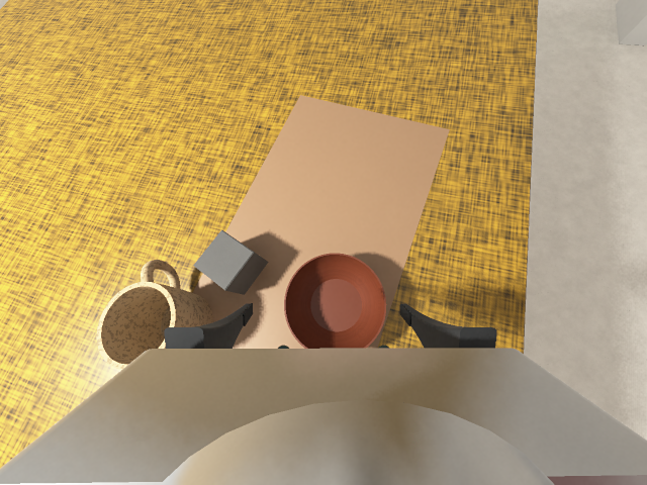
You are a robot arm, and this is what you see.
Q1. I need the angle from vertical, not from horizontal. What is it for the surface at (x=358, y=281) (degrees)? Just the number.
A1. 40

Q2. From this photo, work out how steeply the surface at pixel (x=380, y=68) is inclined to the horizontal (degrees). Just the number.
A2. 0

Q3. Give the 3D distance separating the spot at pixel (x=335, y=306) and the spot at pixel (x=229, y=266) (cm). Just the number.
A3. 12

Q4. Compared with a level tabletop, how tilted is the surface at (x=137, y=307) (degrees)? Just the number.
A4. 87

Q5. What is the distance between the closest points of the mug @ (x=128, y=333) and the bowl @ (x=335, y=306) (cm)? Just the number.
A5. 9

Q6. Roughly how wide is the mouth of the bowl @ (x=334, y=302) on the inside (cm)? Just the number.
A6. 9

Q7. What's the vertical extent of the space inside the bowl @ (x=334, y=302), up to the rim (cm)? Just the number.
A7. 3

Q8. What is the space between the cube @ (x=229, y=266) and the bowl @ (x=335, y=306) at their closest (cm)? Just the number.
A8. 5

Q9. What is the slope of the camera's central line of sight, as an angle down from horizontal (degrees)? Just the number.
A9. 71

